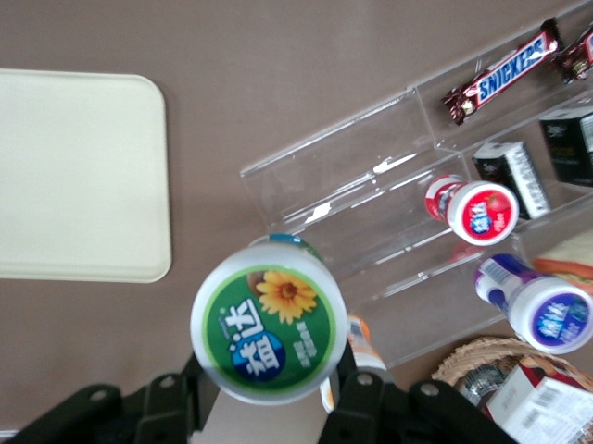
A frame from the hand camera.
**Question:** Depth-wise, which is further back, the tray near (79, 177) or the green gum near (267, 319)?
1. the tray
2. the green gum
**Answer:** 1

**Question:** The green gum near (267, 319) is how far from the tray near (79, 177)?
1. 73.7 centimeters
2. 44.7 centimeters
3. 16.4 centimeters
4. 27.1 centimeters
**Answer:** 2

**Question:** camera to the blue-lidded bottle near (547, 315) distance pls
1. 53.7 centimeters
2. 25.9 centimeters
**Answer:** 2

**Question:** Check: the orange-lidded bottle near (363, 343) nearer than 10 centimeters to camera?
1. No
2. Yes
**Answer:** 1

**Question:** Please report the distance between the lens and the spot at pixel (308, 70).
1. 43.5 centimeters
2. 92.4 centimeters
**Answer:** 1

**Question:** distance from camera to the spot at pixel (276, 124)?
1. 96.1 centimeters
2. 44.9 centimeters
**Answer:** 2

